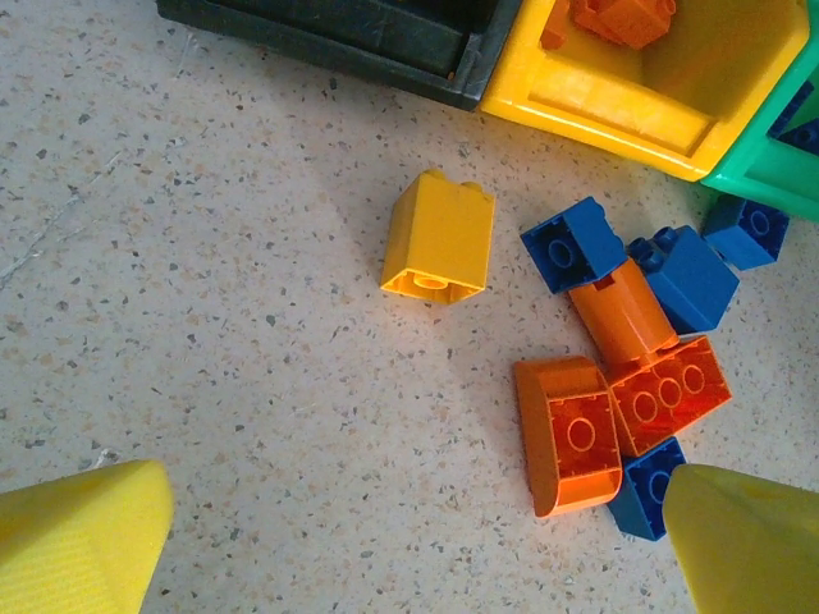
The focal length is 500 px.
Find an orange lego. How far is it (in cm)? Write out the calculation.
Position in the image: (564, 399)
Edges: (559, 360), (580, 508)
Size in the image = √((580 − 559)² + (508 − 360)²) = 149 px
True size ≈ 5.8 cm
Distance from the camera = focal length × true size / size in the image = 500 × 5.8 / 149 = 19.5 cm
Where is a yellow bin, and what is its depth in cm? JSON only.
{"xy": [667, 105], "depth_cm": 21.4}
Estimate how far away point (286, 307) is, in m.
0.188
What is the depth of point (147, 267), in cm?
17.4
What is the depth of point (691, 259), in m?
0.222
